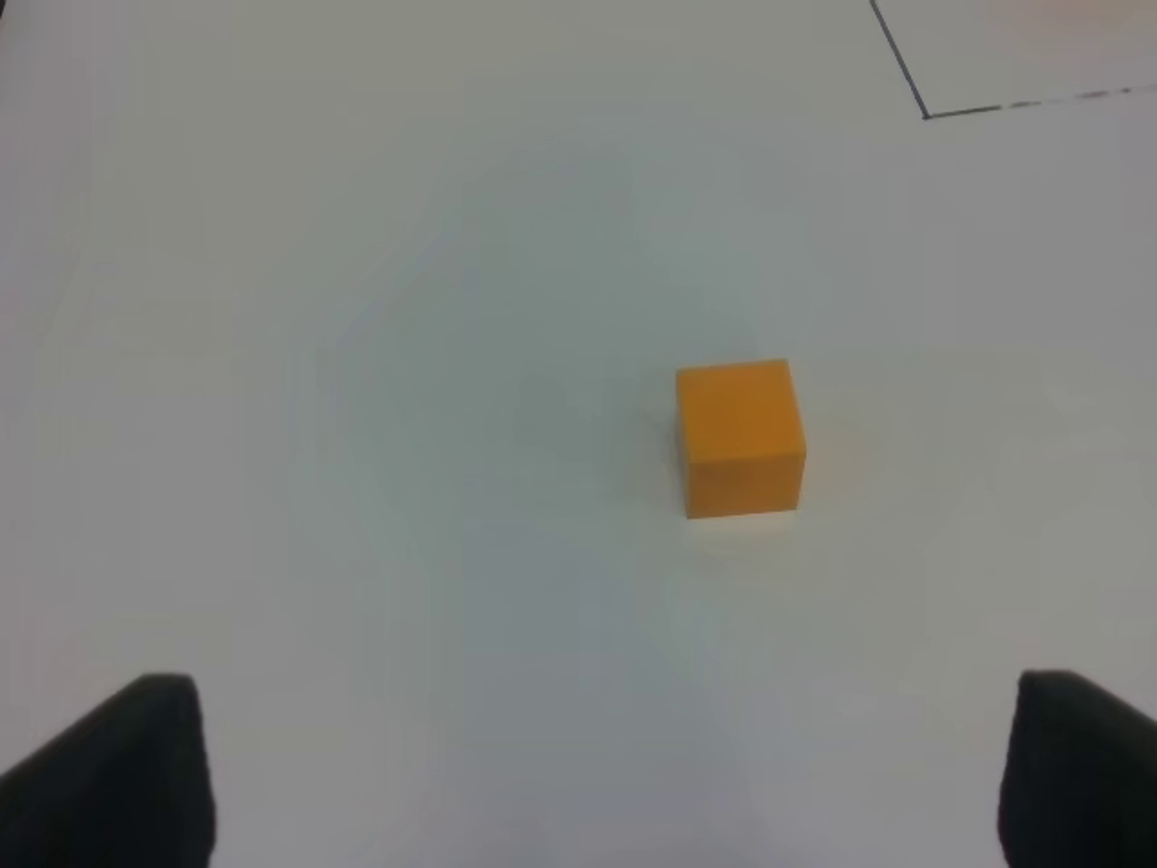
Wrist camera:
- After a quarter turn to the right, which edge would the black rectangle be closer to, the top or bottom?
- bottom
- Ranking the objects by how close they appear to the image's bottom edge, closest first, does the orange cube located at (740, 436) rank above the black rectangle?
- yes
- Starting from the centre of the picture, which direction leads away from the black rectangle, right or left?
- left
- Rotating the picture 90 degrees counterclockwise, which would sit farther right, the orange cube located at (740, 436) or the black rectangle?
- the orange cube
